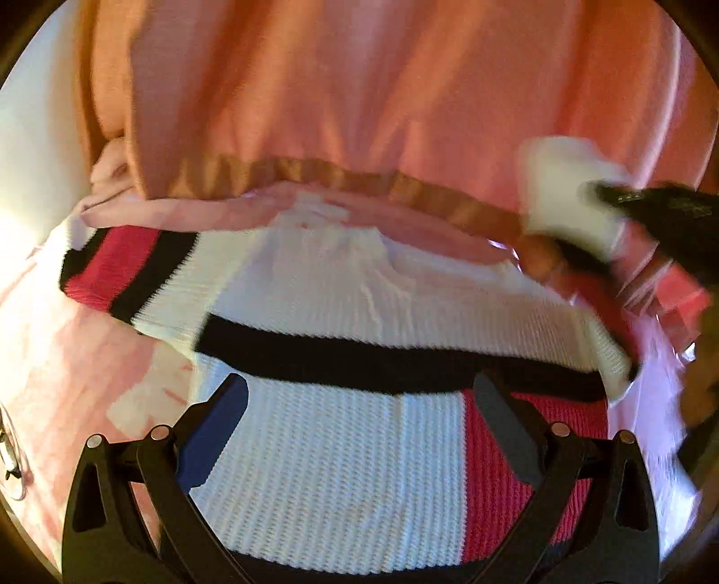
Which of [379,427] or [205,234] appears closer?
[379,427]

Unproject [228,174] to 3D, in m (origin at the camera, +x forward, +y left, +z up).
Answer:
(0.356, 0.196, 0.174)

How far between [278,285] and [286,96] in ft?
0.750

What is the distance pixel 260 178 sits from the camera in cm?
37.5

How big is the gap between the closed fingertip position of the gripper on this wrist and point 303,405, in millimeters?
120

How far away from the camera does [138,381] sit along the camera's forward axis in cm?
20.5

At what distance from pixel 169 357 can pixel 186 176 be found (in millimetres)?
269

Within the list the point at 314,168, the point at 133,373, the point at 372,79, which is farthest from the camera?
the point at 314,168

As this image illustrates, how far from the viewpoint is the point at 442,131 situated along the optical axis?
0.302 m

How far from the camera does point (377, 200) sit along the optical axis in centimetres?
41.3

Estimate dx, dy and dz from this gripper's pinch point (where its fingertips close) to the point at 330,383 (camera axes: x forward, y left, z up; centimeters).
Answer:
(10.9, 2.7, -4.8)

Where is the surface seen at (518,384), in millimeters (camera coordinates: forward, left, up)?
(269, -181, -107)

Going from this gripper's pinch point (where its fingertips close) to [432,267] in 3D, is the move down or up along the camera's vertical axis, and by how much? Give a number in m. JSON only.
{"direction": "up", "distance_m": 0.068}

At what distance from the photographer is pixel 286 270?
32.1cm

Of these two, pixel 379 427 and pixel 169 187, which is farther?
pixel 169 187

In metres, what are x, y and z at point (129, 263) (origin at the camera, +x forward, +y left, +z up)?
(0.276, 0.306, 0.037)

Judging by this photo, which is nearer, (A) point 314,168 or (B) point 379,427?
(B) point 379,427

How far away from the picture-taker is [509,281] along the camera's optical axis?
0.385 metres

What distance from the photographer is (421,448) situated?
210 mm

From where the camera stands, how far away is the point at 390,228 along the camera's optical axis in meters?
0.416

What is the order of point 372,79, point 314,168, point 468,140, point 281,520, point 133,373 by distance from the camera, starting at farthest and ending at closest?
point 314,168, point 468,140, point 372,79, point 133,373, point 281,520

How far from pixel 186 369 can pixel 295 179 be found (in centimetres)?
30.1

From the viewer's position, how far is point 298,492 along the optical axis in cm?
17.1

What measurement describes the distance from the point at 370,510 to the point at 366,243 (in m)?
0.311

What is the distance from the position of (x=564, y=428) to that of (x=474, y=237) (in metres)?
0.412

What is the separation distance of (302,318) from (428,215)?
0.267 meters

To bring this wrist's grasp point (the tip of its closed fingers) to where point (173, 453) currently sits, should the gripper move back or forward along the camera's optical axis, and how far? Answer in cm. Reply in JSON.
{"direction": "back", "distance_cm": 7.2}
